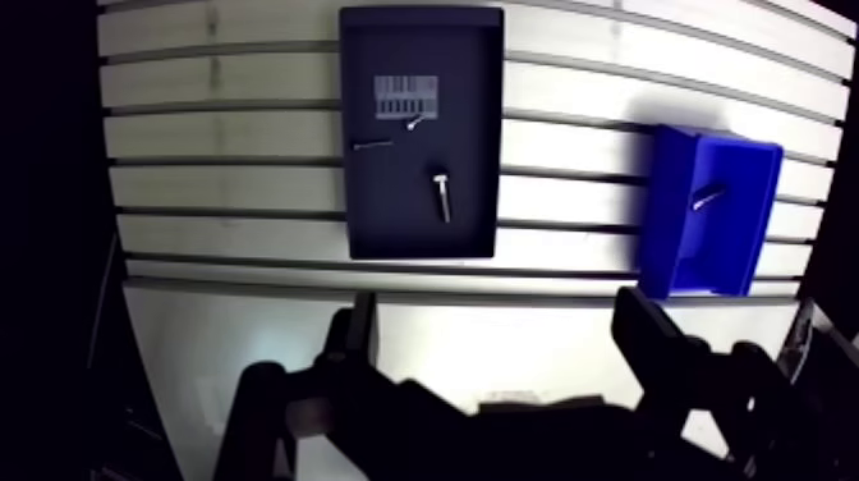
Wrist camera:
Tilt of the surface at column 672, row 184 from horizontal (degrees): 89
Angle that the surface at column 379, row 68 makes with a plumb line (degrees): 89
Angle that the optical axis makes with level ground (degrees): 68
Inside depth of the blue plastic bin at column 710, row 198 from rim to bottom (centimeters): 6.5
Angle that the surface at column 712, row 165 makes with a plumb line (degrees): 82
